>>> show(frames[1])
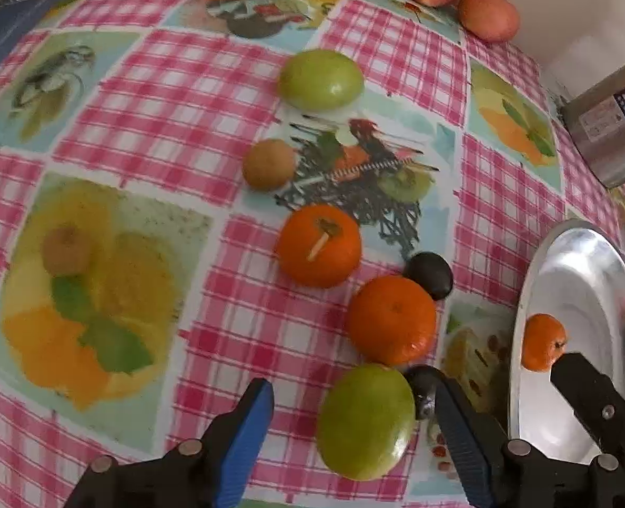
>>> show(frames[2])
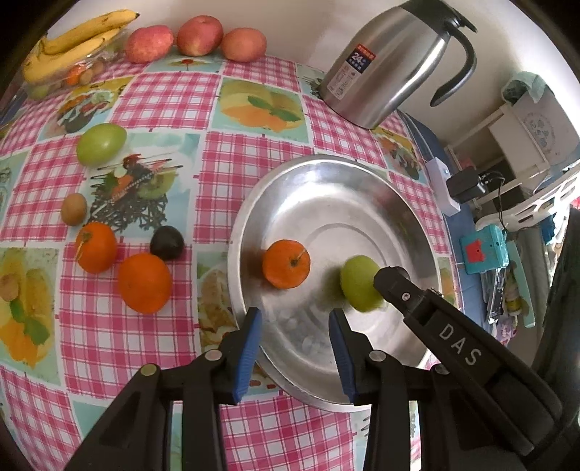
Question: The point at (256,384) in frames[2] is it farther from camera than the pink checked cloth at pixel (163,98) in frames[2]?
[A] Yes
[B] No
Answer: [B] No

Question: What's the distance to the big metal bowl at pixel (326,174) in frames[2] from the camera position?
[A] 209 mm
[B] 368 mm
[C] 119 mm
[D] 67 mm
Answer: [A] 209 mm

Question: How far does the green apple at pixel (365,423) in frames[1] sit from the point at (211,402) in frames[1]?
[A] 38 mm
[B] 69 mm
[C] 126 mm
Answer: [B] 69 mm

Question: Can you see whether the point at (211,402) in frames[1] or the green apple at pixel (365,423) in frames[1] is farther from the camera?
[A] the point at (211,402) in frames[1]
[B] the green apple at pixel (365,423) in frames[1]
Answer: [A] the point at (211,402) in frames[1]

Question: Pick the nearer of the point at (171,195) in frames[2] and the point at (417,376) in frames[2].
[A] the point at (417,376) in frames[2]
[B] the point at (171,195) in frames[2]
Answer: [A] the point at (417,376) in frames[2]

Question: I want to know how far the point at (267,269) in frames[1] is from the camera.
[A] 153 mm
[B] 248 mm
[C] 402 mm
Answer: [A] 153 mm

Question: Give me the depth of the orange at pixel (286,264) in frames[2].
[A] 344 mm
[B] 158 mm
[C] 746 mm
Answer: [B] 158 mm

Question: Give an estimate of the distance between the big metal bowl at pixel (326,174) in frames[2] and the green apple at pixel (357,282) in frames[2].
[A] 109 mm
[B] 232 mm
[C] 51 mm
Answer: [A] 109 mm

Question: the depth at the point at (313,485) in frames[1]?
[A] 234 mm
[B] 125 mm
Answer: [B] 125 mm

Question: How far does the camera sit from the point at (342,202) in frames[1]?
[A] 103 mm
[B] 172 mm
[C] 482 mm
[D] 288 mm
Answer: [B] 172 mm

